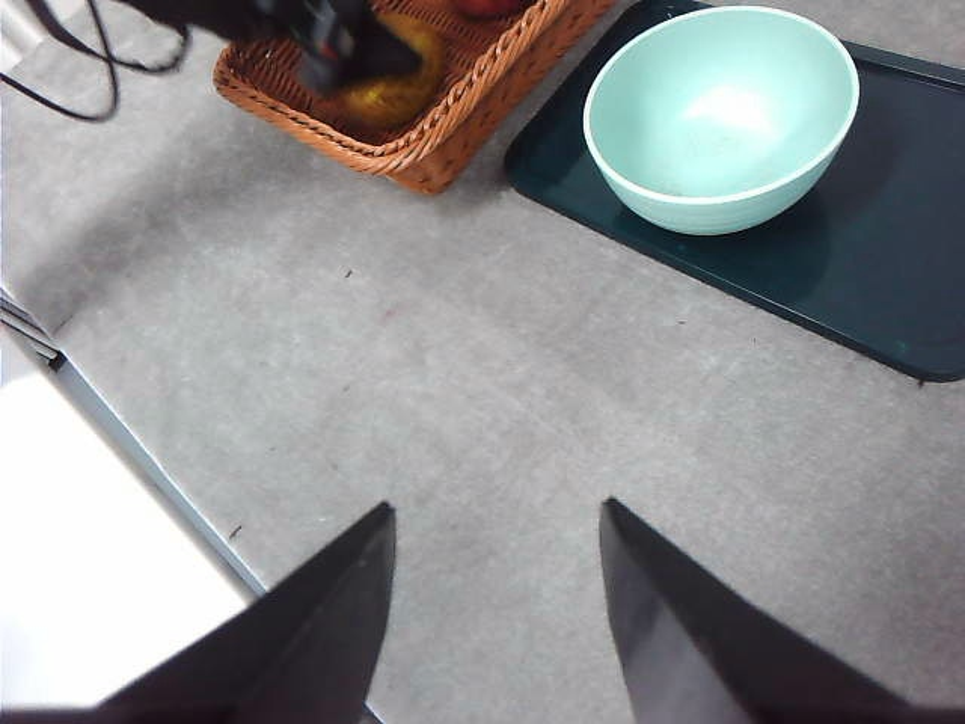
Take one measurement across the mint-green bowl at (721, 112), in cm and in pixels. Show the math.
Physical size ≈ 12.0 cm
Opposite edges: (610, 184), (840, 45)
Apparent size = √((840 - 610)² + (184 - 45)²) = 269 px
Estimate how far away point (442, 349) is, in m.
0.363
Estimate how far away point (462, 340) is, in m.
0.362
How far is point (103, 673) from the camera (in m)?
0.332
